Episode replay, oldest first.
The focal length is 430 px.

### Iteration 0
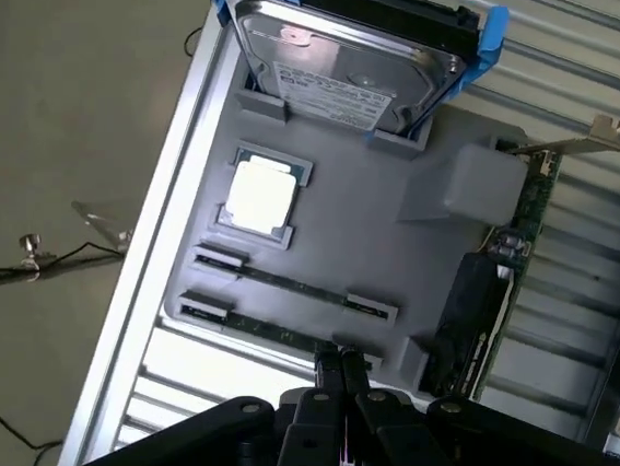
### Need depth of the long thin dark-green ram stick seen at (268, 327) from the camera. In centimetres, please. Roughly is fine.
Approx. 30 cm

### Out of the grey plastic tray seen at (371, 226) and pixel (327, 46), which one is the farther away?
The grey plastic tray seen at (371, 226)


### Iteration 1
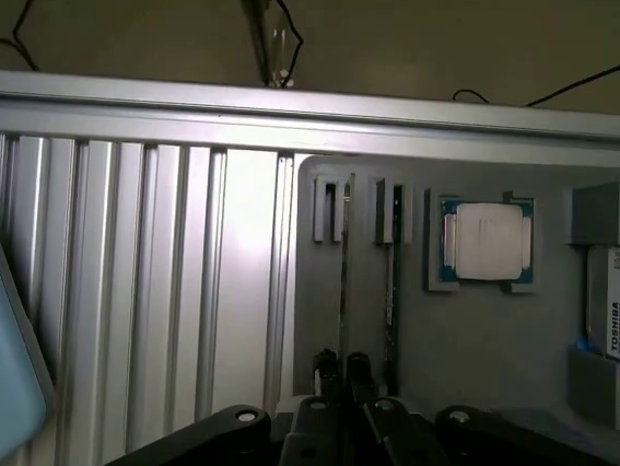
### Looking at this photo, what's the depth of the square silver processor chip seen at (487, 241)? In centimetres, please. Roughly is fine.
Approx. 24 cm

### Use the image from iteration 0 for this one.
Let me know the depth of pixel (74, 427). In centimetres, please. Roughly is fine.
Approx. 32 cm


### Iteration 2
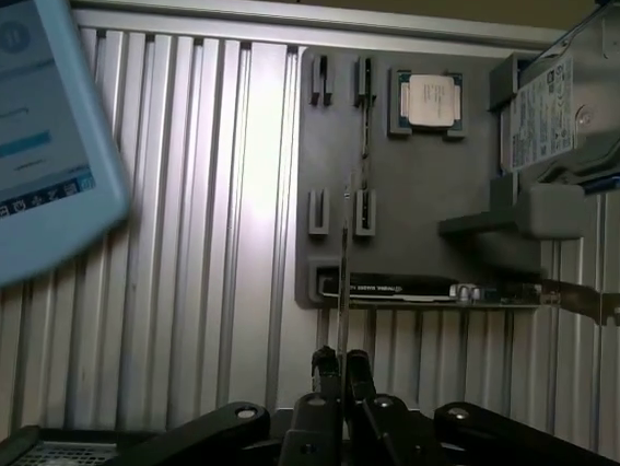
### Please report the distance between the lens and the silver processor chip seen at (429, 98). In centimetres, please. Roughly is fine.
Approx. 35 cm

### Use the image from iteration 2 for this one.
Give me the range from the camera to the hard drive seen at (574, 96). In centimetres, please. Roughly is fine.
Approx. 27 cm

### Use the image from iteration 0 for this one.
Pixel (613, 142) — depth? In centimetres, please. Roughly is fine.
Approx. 19 cm


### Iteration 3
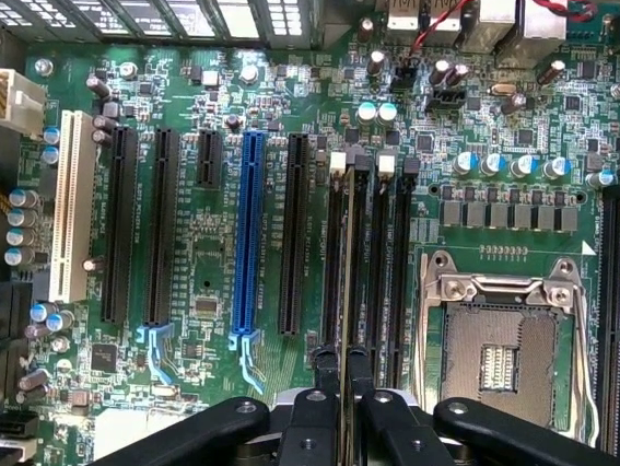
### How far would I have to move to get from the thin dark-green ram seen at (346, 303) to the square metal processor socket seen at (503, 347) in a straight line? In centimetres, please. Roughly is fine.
Approx. 7 cm


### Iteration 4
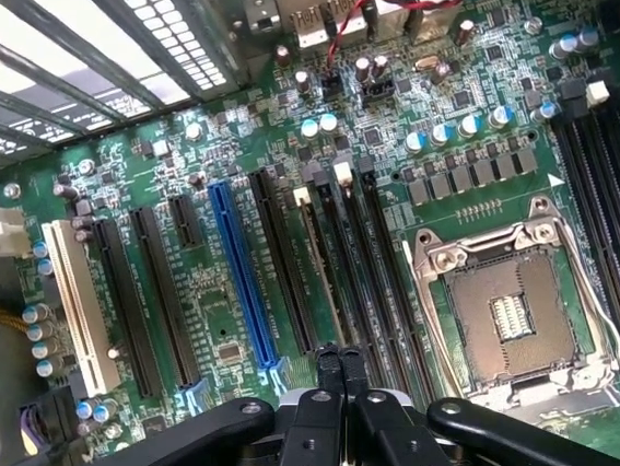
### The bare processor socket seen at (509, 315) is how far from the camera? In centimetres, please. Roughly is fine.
Approx. 20 cm

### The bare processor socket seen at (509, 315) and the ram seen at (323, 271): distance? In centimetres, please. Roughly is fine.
Approx. 9 cm

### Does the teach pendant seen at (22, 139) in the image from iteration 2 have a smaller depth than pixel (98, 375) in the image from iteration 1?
Nope

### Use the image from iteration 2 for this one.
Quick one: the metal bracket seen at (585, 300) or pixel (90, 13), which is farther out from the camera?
Pixel (90, 13)

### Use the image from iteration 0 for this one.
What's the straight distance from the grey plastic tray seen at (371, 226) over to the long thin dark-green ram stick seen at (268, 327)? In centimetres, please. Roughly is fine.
Approx. 10 cm

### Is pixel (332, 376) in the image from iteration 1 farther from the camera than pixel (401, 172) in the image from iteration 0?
Nope

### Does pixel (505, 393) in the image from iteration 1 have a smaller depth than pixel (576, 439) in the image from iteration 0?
Yep

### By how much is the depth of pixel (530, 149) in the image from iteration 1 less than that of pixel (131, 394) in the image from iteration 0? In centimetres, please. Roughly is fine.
6 cm

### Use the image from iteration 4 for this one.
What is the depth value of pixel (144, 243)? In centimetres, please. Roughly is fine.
Approx. 20 cm

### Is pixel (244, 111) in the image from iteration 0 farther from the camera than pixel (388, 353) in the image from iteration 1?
Yep

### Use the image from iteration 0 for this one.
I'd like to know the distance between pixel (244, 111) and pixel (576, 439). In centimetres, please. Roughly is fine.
Approx. 34 cm

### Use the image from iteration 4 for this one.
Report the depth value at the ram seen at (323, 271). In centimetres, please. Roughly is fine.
Approx. 21 cm

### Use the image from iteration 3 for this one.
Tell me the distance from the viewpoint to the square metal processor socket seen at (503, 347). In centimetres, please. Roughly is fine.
Approx. 19 cm

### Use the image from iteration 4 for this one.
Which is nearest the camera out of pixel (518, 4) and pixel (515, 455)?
Pixel (515, 455)

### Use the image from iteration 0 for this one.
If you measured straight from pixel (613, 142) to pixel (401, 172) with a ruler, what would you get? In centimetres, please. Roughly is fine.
Approx. 14 cm

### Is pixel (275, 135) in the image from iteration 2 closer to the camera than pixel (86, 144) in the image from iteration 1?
Nope

